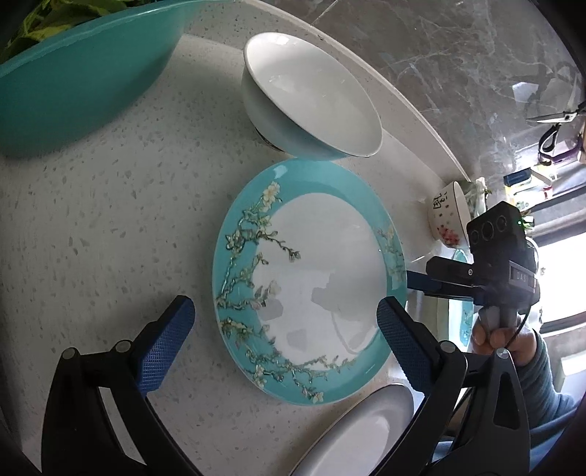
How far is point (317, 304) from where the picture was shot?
0.175 meters

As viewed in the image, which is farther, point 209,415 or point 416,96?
point 416,96

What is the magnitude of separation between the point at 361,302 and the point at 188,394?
0.550 ft

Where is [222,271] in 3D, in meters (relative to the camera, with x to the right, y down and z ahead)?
(-0.041, 0.015, 0.130)

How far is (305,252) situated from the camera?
0.583 feet

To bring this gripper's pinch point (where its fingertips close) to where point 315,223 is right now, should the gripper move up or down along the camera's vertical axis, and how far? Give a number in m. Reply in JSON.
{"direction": "up", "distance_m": 0.053}

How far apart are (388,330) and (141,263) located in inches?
5.64

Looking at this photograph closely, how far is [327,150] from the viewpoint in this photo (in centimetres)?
13.2

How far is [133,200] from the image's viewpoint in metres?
0.115

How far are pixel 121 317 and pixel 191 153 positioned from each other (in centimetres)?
12.3

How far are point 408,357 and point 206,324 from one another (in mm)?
117

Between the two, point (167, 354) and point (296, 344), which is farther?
point (296, 344)

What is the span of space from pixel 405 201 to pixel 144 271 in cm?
33.9

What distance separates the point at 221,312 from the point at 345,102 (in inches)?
8.87

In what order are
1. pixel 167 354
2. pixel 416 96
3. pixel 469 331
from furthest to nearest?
pixel 469 331
pixel 416 96
pixel 167 354

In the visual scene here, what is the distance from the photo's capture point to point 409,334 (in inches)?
2.97

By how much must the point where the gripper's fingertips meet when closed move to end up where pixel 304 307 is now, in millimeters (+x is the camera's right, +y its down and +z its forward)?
(12, 13, 38)

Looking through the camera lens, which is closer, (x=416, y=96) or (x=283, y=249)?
(x=283, y=249)

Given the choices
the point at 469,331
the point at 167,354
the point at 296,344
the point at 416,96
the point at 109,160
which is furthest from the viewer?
the point at 469,331

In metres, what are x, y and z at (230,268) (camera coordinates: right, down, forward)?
(-0.037, 0.014, 0.136)

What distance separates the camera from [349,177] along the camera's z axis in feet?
0.666

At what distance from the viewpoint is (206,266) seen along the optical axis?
0.138 metres

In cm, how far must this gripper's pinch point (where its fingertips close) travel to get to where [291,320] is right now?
3.6

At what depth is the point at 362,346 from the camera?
19.1 centimetres

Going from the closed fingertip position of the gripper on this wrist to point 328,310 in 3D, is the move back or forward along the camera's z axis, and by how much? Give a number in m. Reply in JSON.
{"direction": "forward", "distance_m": 0.049}

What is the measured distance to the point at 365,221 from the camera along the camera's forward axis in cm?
22.3

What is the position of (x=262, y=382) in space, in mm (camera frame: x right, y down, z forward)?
(-19, 90, 127)
